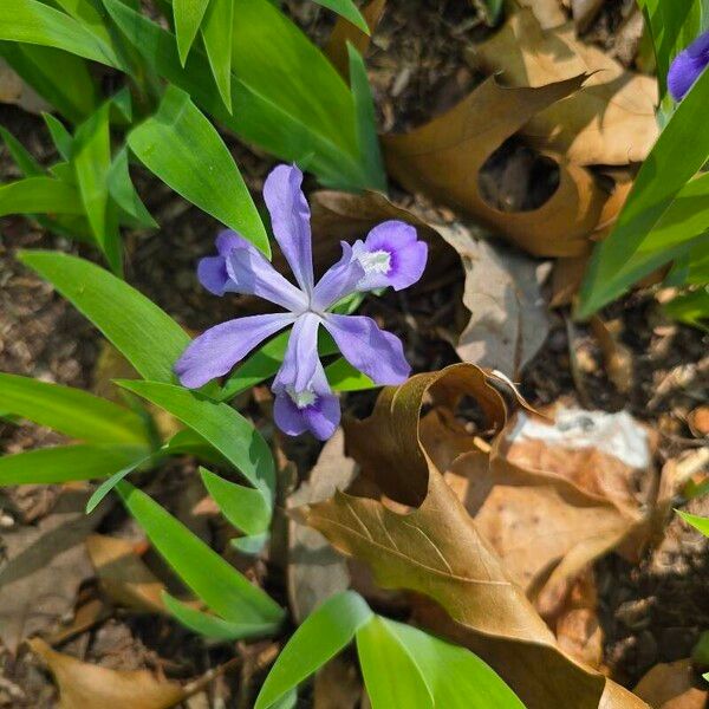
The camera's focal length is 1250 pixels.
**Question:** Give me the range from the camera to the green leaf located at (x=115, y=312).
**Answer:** approximately 33.2 cm

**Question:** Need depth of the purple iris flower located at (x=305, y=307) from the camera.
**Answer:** approximately 33.5 cm

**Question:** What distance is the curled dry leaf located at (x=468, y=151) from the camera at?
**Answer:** approximately 37.0 cm

